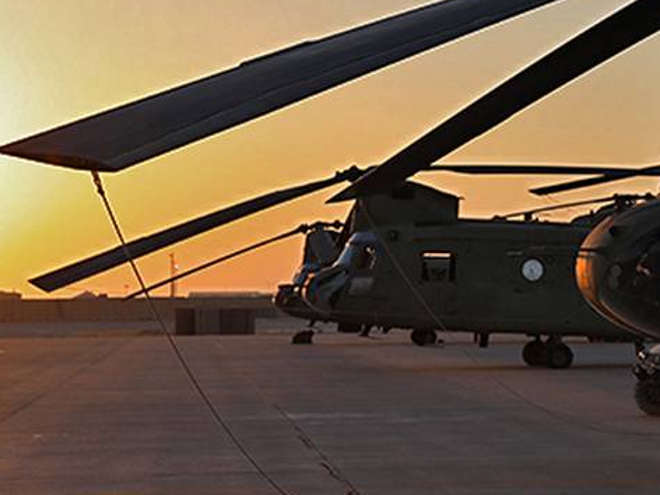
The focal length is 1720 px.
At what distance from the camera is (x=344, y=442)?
18107mm

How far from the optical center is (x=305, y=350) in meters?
48.1

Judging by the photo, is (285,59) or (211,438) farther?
(211,438)

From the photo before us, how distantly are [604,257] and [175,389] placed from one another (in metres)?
15.7

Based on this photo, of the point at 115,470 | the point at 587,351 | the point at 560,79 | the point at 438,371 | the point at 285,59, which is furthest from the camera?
the point at 587,351

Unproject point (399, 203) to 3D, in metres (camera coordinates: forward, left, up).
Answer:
(36.01, -1.45, 0.92)

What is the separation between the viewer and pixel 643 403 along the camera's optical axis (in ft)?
69.2

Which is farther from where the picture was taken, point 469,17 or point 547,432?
point 547,432

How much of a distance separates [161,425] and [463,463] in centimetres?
605

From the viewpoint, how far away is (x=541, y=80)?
1308cm

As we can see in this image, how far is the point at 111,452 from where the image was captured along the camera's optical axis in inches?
684

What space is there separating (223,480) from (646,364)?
25.8 ft

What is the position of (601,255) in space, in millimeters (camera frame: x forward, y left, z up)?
(13865, -2200, -62)

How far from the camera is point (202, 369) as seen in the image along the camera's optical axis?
118 feet

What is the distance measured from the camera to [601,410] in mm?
22840

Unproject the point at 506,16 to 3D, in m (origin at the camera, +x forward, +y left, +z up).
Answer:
(9.91, -1.03, 1.34)

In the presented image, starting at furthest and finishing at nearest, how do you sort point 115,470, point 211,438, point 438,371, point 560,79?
1. point 438,371
2. point 211,438
3. point 115,470
4. point 560,79

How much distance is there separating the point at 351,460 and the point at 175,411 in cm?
741

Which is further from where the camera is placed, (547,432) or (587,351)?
(587,351)

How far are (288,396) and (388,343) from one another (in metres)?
26.8

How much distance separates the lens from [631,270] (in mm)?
13624

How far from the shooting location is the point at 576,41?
1300cm

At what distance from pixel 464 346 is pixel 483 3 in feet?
130
